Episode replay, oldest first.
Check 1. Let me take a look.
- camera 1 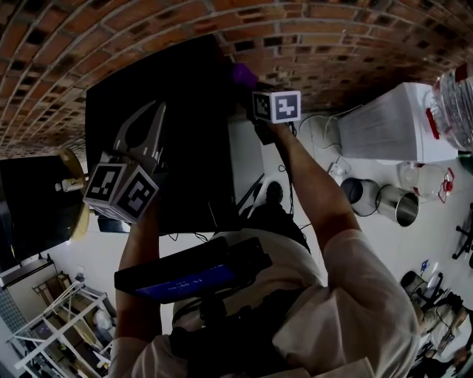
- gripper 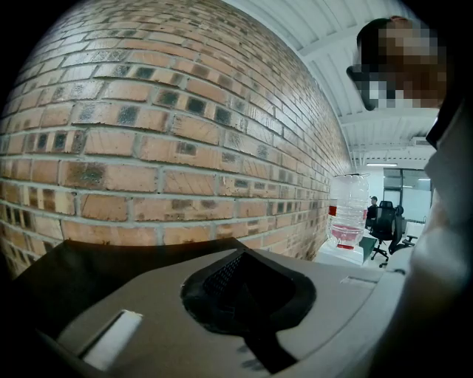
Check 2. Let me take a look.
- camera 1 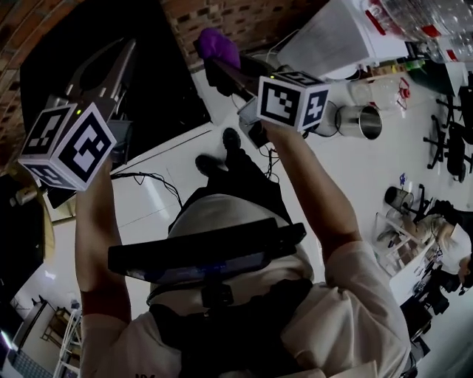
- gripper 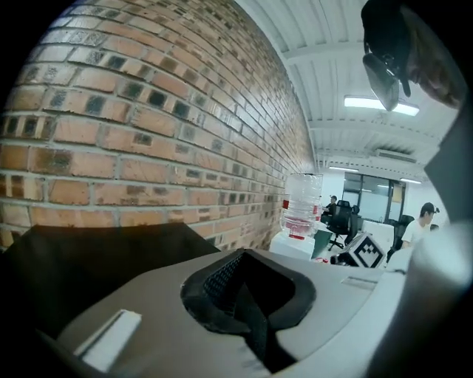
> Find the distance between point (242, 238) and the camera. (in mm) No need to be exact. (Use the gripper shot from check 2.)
588
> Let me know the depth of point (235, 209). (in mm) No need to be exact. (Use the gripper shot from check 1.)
299
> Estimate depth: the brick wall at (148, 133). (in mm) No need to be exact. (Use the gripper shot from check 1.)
172
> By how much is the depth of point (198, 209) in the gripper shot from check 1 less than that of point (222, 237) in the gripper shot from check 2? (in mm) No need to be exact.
220
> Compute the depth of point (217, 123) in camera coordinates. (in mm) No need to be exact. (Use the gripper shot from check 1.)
253
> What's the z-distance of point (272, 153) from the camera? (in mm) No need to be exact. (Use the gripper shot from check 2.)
708
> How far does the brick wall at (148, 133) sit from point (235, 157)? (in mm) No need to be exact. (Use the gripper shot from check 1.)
207
